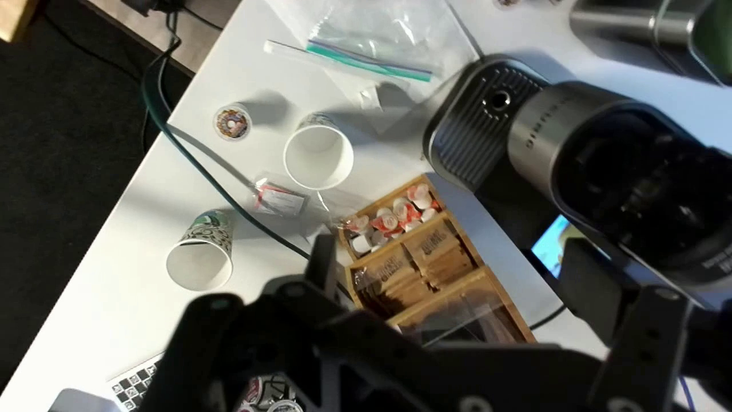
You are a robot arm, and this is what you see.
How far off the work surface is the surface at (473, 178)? About 3.6 centimeters
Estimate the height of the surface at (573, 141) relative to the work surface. About 29.5 centimeters
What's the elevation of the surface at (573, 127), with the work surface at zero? About 29.0 centimeters
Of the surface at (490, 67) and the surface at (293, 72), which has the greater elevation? The surface at (490, 67)
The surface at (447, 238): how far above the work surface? About 16.9 centimeters
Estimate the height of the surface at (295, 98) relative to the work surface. About 0.0 centimeters
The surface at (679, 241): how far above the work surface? About 36.5 centimeters
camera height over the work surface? About 62.0 centimeters
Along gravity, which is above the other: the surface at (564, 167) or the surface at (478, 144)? The surface at (564, 167)
